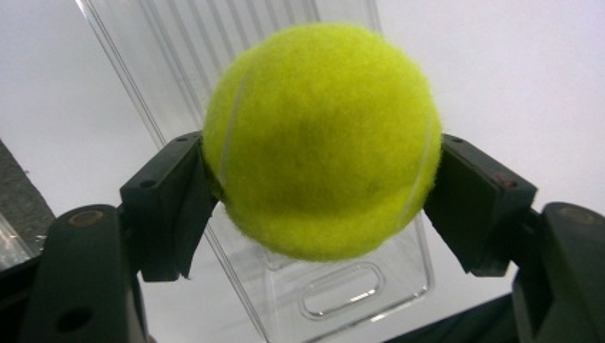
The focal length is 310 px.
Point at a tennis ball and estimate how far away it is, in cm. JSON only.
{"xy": [321, 130], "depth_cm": 8.1}
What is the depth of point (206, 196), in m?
0.102
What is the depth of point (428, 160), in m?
0.092
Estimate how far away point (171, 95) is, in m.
0.176
